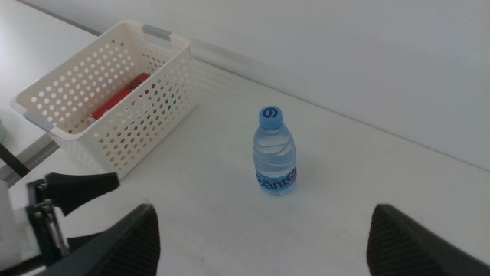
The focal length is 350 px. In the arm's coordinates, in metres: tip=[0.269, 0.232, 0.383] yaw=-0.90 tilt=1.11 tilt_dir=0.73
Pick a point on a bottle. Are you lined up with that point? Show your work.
Bottle: pixel (274, 149)
Where the gripper would land if lowered straight down: below the image
Gap right in the image ≈ 0.006 m
Gap up in the image ≈ 0.252 m
Image right, in the arm's axes = (cos(yaw), sin(yaw)) = (cos(-0.90), sin(-0.90)) = (0.622, -0.783)
Image up, in the arm's axes = (-sin(yaw), cos(yaw)) = (0.783, 0.622)
Move = gap right × image right + gap up × image up = 0.006 × (0.622, -0.783) + 0.252 × (0.783, 0.622) = (0.201, 0.152) m
Target = tip + move = (0.269, 0.232) + (0.201, 0.152) = (0.470, 0.384) m
Distance to move = √(0.201² + 0.152²) = 0.252 m
Lined up (within 0.02 m)? 0.252 ≥ 0.02, so no
